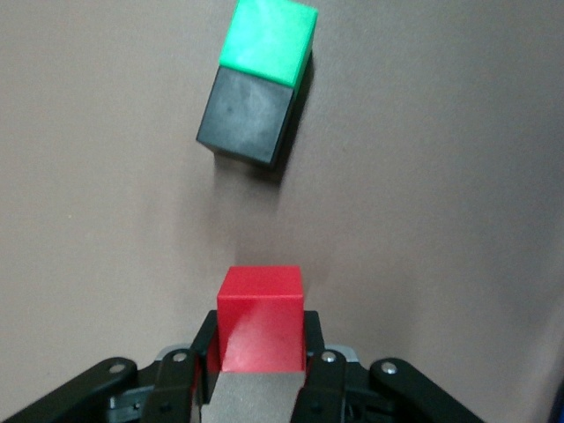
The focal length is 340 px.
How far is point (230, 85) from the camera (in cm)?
15.7
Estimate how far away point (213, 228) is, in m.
0.192
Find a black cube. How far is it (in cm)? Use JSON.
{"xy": [246, 115], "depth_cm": 15.7}
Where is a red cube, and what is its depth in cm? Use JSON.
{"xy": [262, 308], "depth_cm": 13.5}
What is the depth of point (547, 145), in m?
0.183
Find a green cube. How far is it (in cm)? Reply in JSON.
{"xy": [267, 40], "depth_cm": 15.5}
